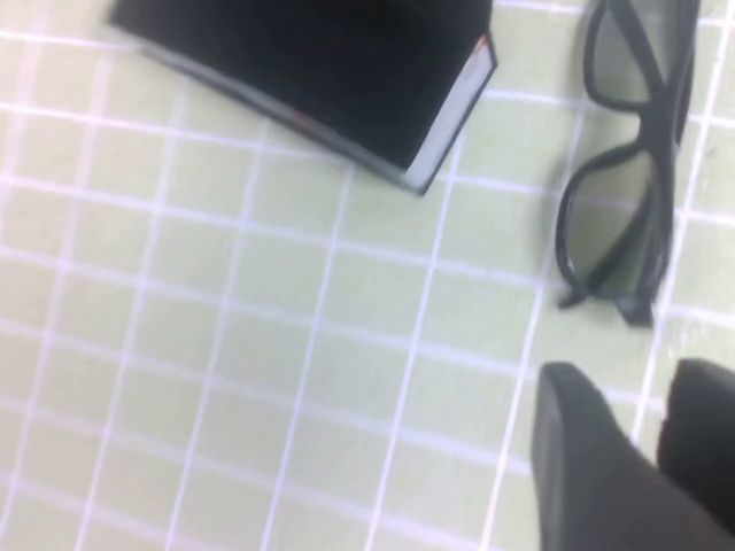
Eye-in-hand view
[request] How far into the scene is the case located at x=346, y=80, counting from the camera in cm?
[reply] 28.0
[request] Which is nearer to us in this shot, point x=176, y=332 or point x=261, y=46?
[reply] point x=261, y=46
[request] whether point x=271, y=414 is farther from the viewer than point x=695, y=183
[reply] yes
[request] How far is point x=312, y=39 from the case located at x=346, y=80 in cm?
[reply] 2.3
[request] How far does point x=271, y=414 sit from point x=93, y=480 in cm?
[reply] 10.1
